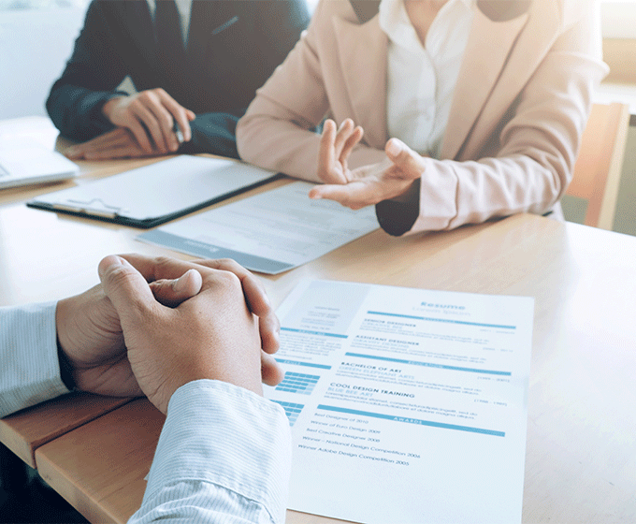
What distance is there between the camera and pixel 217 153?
4.42 ft

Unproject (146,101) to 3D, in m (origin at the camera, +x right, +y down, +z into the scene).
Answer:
(-0.41, -0.38, 1.27)

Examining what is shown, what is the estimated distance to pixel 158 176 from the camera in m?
1.08

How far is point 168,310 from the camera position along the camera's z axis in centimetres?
43

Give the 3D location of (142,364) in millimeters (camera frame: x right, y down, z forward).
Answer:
(-137, 80, 422)

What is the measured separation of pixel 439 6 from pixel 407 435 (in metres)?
0.96

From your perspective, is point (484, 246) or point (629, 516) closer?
point (629, 516)

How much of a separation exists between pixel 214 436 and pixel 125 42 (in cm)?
177

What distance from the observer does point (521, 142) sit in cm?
93

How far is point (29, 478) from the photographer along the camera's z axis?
1.00 metres

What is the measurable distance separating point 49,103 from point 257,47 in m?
0.65

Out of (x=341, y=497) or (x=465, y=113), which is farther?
(x=465, y=113)

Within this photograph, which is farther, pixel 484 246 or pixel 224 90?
pixel 224 90

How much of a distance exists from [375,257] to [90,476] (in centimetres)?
46

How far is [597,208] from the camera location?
1243 mm

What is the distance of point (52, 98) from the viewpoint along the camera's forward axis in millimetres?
1510

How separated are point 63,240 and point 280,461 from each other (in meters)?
0.60

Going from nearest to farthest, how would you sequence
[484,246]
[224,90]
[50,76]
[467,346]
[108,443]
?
[108,443] → [467,346] → [484,246] → [224,90] → [50,76]

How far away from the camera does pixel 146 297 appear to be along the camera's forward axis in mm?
429

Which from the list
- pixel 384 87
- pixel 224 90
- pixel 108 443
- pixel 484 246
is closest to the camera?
pixel 108 443

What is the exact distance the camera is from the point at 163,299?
0.47 m

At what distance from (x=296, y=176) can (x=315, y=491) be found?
77 cm

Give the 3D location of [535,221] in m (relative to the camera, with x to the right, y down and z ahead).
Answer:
(0.34, -0.06, 0.85)
